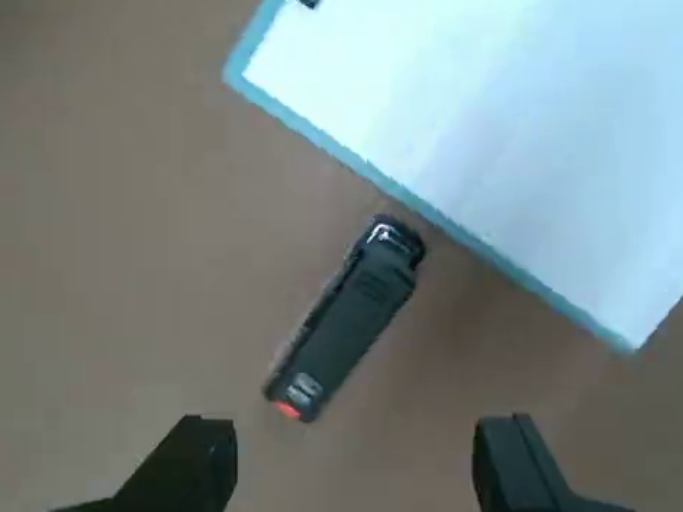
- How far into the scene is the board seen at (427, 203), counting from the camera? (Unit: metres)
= 0.34
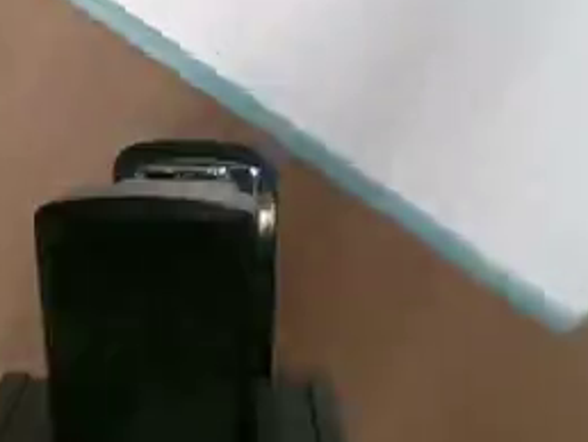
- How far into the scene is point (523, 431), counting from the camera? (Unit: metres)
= 0.38
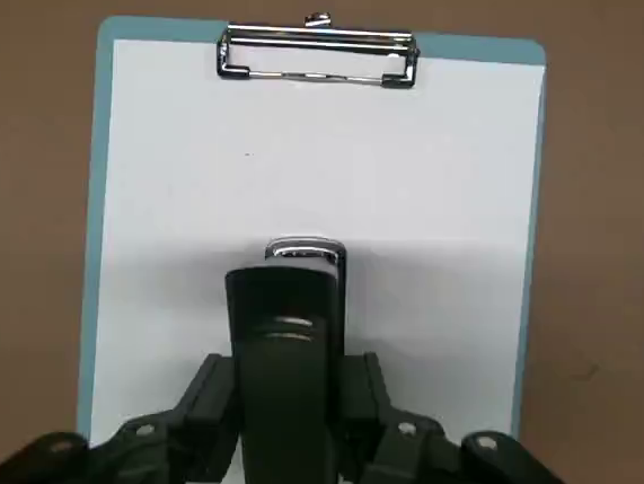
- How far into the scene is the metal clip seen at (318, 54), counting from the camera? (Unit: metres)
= 0.21
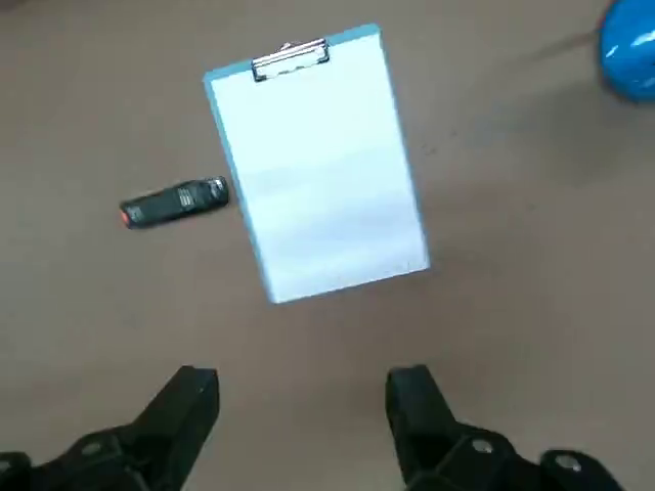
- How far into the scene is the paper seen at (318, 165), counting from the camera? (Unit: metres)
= 0.50
